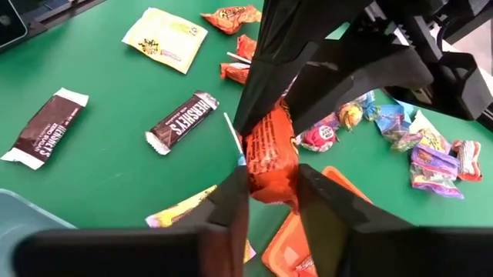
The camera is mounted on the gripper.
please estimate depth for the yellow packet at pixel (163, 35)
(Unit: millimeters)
306
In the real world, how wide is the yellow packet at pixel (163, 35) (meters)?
0.081
